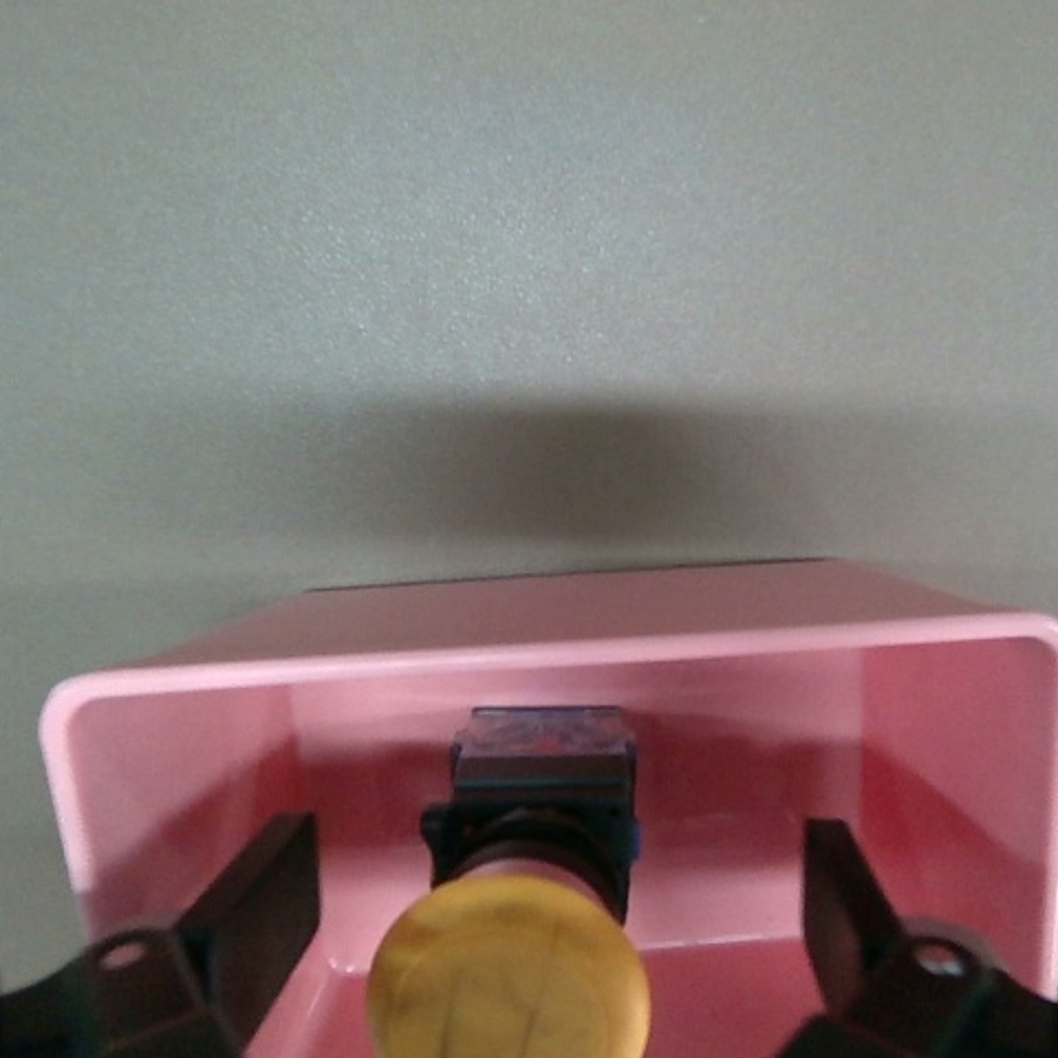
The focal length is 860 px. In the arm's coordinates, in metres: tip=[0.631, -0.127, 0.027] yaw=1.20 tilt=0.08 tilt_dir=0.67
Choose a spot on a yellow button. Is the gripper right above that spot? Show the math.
Yellow button: at (512, 979)
Going straight down, the gripper lands at: (567, 773)
Gap right in the picture: about -0.008 m
Gap up in the picture: about 0.010 m (as if seen from straight overhead; perspective puts the point's pixel below the landing spot)
Picture right, in the arm's axes = (cos(yaw), sin(yaw)) = (cos(1.20), sin(1.20)) = (0.362, 0.932)
Picture up, in the arm's axes = (-sin(yaw), cos(yaw)) = (-0.932, 0.362)
Move = gap right * picture right + gap up * picture up = -0.008 * (0.362, 0.932) + 0.010 * (-0.932, 0.362) = (-0.012, -0.004) m
New position = tip + move = (0.631, -0.127) + (-0.012, -0.004) = (0.619, -0.131) m
Distance to move = sqrt((-0.012)^2 + (-0.004)^2) = 0.013 m
Lined up (within 0.02 m)? 0.013 < 0.02, so yes
